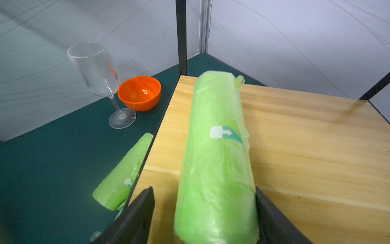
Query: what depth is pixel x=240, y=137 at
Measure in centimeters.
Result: 9.7 cm.
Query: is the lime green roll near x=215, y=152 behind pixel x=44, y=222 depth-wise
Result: No.
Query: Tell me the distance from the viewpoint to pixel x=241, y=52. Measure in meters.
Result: 0.567 m.
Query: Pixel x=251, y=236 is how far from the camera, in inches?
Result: 2.5 in.
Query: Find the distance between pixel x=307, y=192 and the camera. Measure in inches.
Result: 4.9 in.
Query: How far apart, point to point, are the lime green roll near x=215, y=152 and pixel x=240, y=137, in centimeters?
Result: 2.4 cm.
